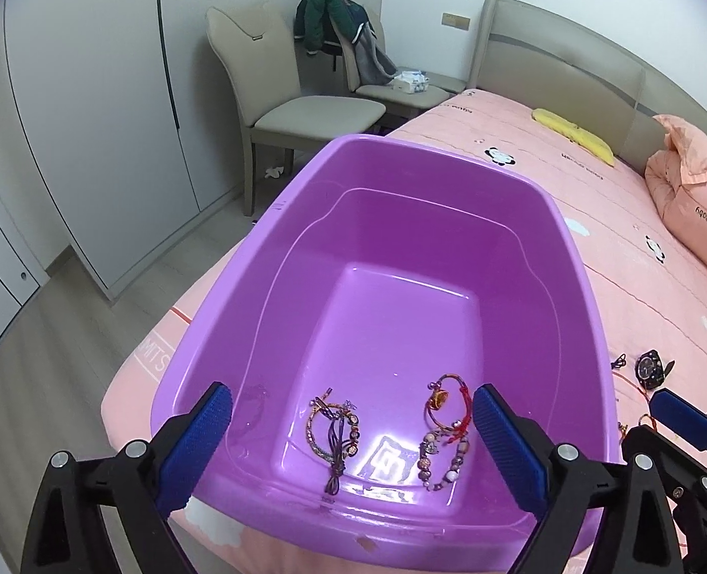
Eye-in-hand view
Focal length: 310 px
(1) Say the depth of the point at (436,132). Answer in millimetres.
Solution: I'd say 804 millimetres.
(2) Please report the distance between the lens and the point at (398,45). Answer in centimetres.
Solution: 156.6 centimetres.
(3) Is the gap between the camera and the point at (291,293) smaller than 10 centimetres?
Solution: no
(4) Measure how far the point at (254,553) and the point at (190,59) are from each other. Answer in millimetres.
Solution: Around 1263 millimetres, point to point.
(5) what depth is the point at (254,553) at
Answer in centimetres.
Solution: Around 20.4 centimetres.
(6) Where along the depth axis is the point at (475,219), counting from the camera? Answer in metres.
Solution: Roughly 0.346 metres from the viewpoint.
